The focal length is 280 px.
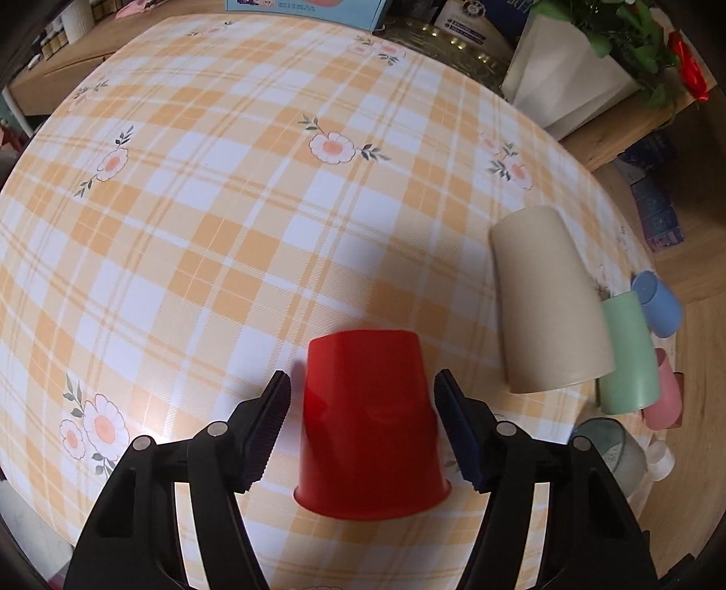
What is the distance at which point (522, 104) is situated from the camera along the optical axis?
26.9 centimetres

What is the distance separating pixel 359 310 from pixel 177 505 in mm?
157

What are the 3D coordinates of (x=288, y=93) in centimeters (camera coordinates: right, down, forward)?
(-5.7, -16.4, 17.0)

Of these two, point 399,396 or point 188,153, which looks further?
point 188,153

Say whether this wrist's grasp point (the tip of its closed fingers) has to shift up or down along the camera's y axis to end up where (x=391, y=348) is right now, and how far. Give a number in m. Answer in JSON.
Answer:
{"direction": "up", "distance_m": 0.019}

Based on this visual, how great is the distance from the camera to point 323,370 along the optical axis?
0.093m

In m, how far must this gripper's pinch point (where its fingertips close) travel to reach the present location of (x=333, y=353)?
0.041

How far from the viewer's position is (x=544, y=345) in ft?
0.397

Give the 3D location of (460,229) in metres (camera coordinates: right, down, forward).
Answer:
(0.067, -0.049, 0.178)

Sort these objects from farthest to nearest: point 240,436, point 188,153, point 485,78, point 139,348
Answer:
point 485,78 > point 188,153 > point 139,348 > point 240,436

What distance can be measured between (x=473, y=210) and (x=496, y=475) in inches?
7.02

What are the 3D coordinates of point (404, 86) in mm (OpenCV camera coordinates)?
(40, -203, 204)

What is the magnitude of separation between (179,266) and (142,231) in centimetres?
3.9

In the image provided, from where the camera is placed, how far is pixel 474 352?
0.530 ft

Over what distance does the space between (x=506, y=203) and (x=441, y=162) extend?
0.065m

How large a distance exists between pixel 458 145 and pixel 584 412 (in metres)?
0.266

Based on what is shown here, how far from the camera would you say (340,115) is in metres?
0.175

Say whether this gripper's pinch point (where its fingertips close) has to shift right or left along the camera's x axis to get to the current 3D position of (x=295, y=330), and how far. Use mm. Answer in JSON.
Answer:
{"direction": "left", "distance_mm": 33}

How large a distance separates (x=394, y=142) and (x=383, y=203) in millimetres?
59

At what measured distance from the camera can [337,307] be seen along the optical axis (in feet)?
0.479

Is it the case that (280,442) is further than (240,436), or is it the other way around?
(280,442)

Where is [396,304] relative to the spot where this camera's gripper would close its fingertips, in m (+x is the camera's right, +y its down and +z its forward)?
(0.020, -0.033, 0.024)

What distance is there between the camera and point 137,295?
0.385ft

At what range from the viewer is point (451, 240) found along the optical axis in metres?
0.174

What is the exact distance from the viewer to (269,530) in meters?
0.109

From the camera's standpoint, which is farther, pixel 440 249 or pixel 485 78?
pixel 485 78

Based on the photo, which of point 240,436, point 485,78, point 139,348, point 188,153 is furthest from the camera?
point 485,78
